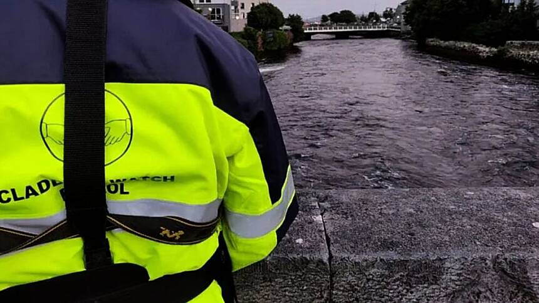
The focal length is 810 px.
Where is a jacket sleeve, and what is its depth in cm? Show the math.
Location: (247, 152)
Opposite edges: (227, 33), (266, 255)
Apparent size = sqrt((266 - 227)**2 + (255 - 33)**2) = 225 px
Physical size ~ 41.9 cm
Depth = focal length * physical size / apparent size = 810 * 41.9 / 225 = 150.8 cm
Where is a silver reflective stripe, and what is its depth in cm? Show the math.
Location: (165, 209)
Opposite edges: (106, 204), (218, 212)
Apparent size = sqrt((218 - 106)**2 + (212 - 204)**2) = 112 px
Physical size ~ 19.6 cm
Depth = focal length * physical size / apparent size = 810 * 19.6 / 112 = 141.8 cm
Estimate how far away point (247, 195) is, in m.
1.52
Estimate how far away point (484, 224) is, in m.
2.13
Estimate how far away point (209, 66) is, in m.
1.40
